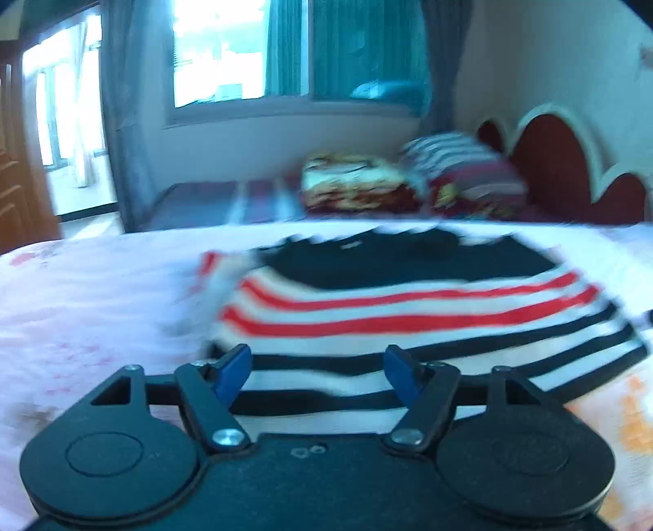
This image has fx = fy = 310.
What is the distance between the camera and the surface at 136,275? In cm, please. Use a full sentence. From where the picture was taken, the surface at 136,275 is about 32.2 cm away.
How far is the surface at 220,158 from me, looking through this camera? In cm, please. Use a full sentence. The surface at 220,158 sits 166.3 cm from the camera.
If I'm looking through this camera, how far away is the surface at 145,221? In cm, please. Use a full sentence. In camera coordinates, the surface at 145,221 has a depth of 157.5 cm.
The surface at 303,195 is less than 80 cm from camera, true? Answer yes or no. no
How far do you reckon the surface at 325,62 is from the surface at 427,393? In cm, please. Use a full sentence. Taking depth into account, the surface at 325,62 and the surface at 427,393 are 200.9 cm apart.
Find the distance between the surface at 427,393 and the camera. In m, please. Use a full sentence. Relative to the camera, the surface at 427,393 sits at a depth of 0.079 m.
